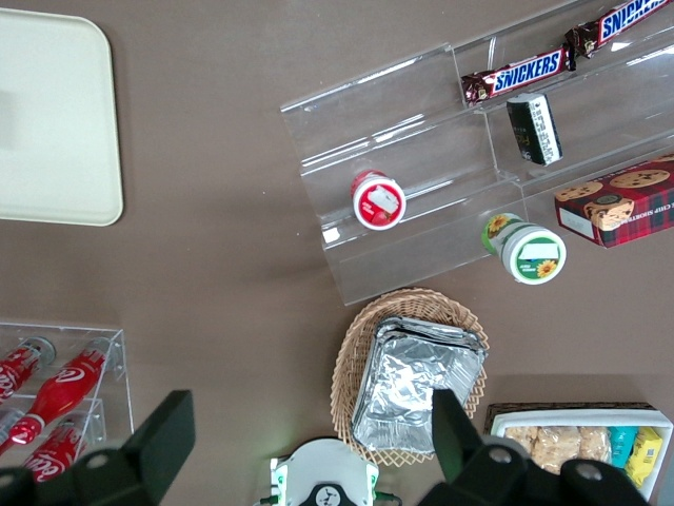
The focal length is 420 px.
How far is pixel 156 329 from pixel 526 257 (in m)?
0.533

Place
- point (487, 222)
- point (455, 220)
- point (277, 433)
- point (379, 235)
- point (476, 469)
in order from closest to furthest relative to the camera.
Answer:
point (476, 469) → point (487, 222) → point (455, 220) → point (379, 235) → point (277, 433)

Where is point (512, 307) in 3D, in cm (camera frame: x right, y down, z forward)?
(26.1, 8.9, 64.8)

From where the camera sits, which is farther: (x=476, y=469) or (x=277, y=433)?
(x=277, y=433)

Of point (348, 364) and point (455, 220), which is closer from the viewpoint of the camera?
point (455, 220)

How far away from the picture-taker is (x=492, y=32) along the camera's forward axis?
0.531 metres

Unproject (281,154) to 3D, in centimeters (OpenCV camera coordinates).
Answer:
(-8.4, -12.9, 56.6)

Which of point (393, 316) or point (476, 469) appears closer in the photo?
point (476, 469)

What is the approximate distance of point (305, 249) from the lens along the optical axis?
0.612m

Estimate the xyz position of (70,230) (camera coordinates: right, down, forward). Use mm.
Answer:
(-380, -27, 586)

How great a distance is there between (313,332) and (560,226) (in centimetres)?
37.6

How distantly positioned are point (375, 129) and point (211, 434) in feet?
1.823

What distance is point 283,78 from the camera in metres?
0.535

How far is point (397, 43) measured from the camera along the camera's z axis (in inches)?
20.81

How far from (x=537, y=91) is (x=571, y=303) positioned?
1.144ft

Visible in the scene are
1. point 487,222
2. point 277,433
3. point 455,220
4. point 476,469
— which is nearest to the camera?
point 476,469

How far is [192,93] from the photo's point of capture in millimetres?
536

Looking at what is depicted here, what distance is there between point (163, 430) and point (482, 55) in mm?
565

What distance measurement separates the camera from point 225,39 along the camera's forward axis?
0.516 metres

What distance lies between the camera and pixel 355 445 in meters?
0.682

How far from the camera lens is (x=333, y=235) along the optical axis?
585 mm

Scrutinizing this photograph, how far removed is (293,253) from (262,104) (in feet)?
0.683

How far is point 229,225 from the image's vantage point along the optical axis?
0.593 m
